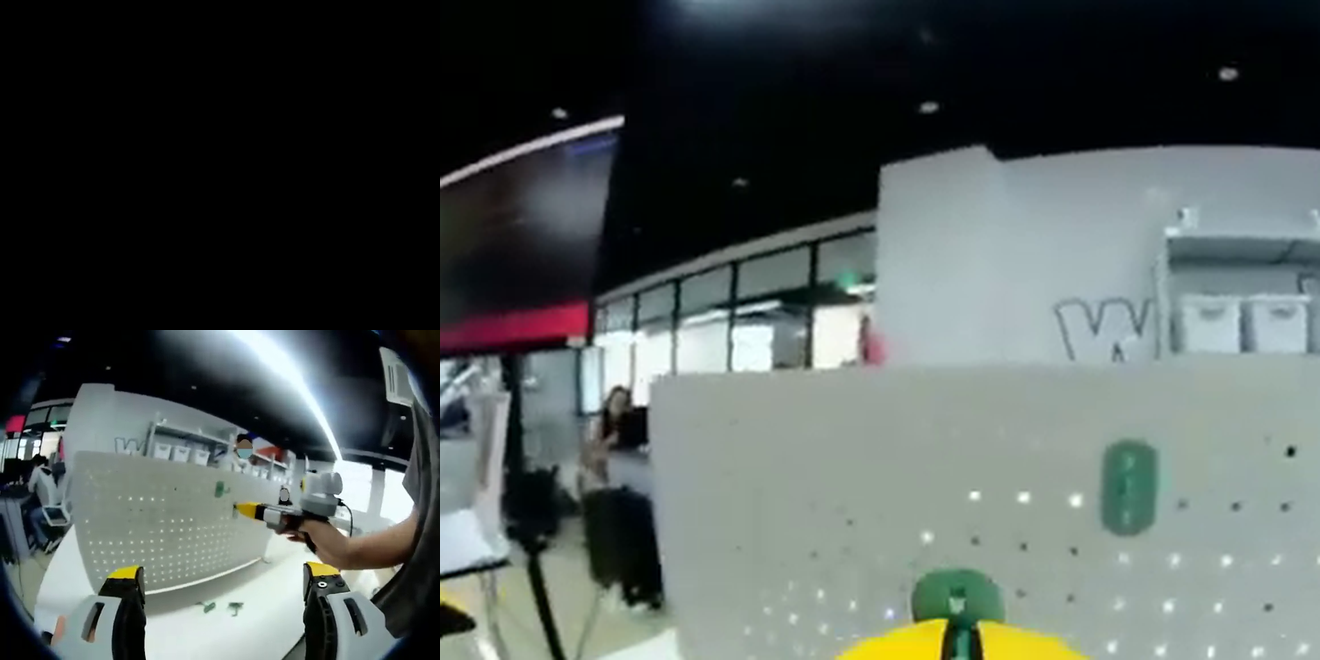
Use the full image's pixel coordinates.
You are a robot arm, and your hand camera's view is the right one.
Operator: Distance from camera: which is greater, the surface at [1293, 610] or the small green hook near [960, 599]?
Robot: The surface at [1293, 610]
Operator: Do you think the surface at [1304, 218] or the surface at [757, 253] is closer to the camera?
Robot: The surface at [1304, 218]
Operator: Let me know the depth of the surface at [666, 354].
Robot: About 534.7 centimetres
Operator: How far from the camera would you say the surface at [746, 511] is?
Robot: About 31.0 centimetres
